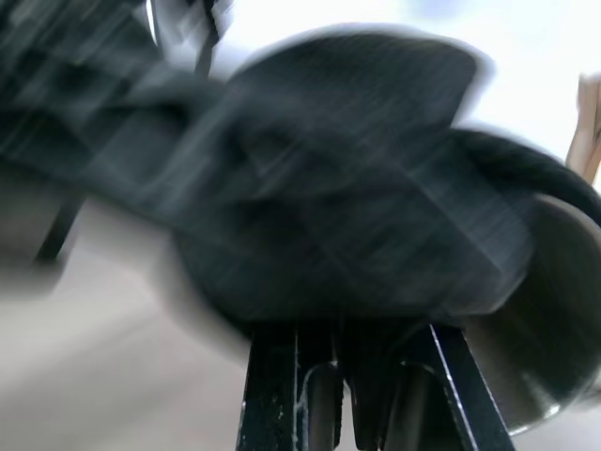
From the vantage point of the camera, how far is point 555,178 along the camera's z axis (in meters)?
0.063

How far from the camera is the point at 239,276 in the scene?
60 mm

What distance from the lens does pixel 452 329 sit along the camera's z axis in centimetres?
6.0

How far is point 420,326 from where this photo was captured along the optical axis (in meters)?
0.060

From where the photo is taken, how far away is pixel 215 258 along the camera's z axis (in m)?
0.060

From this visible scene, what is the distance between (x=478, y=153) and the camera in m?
0.060

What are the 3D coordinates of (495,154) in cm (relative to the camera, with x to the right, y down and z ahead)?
(3.3, -1.2, 6.1)

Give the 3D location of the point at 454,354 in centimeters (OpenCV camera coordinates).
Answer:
(2.5, 2.0, 5.7)

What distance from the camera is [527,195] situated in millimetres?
65

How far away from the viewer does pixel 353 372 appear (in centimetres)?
6.4

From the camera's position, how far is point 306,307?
0.061 metres

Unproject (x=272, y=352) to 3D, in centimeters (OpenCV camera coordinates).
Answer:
(-0.4, 2.0, 5.7)
